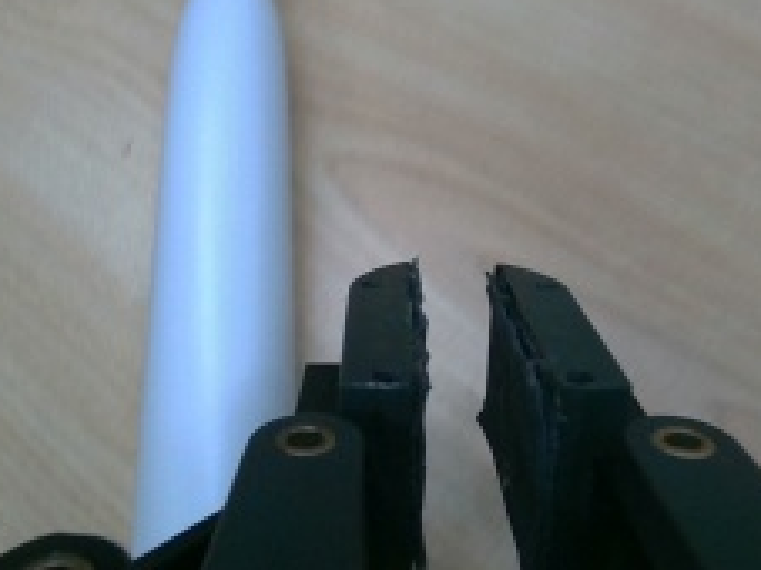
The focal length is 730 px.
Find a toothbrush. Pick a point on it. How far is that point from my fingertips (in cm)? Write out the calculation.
Where the fingertips would meet: pixel (448, 320), depth ≈ 11.2 cm
Toothbrush: pixel (222, 363), depth ≈ 12.7 cm
Ahead = object depth − fingertip depth = 12.7 − 11.2 = 1.5 cm
Right of the fingertips ≈ -3.8 cm
Down from the fingertips ≈ 0.8 cm
Straight-line distance = √(ahead² + right² + down²) = √(1.5² + (-3.8)² + 0.8²) = 4.2 cm
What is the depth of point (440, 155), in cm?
15.5
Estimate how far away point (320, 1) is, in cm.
17.5
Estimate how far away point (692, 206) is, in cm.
14.7
